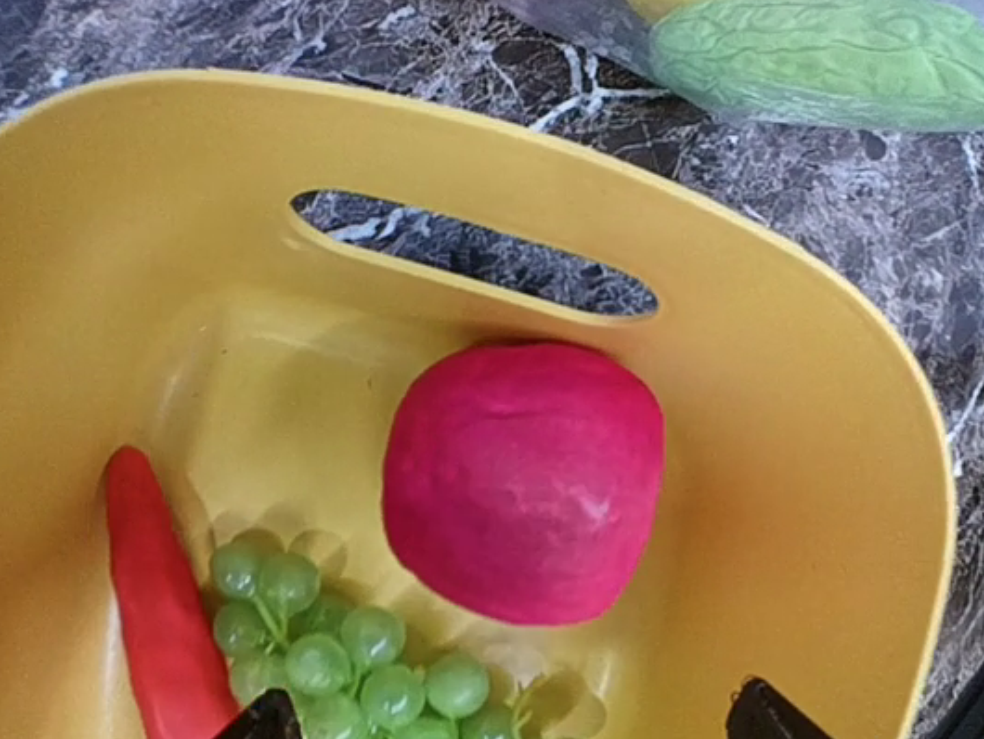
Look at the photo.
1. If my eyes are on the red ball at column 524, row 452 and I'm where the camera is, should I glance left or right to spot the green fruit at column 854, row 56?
right
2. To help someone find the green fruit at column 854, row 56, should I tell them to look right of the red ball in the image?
yes
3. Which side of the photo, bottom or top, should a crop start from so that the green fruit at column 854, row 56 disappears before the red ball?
top
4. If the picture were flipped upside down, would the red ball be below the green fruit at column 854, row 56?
no
